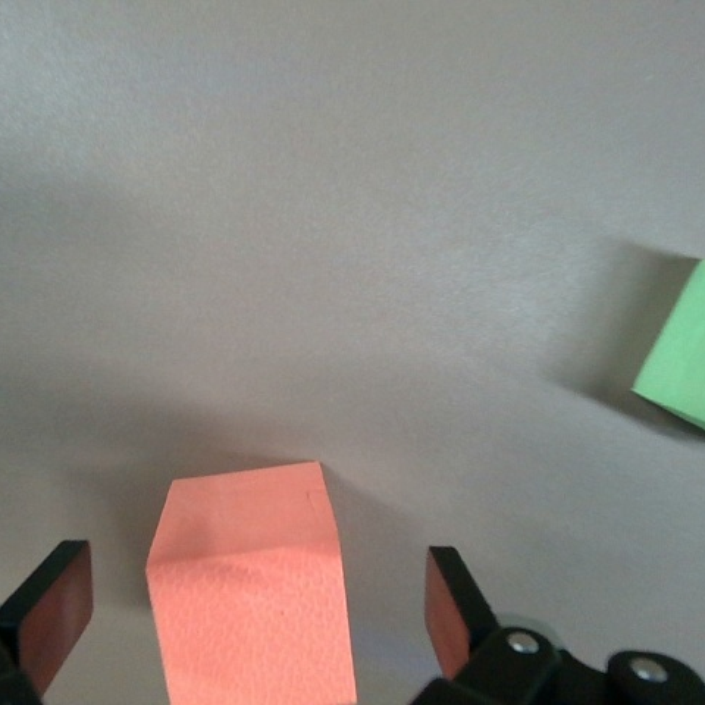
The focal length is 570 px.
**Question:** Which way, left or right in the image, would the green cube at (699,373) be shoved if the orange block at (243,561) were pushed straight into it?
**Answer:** Right

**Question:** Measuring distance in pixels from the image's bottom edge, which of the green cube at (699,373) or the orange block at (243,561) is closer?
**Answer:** The orange block

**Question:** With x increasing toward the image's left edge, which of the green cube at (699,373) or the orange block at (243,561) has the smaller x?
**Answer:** The green cube

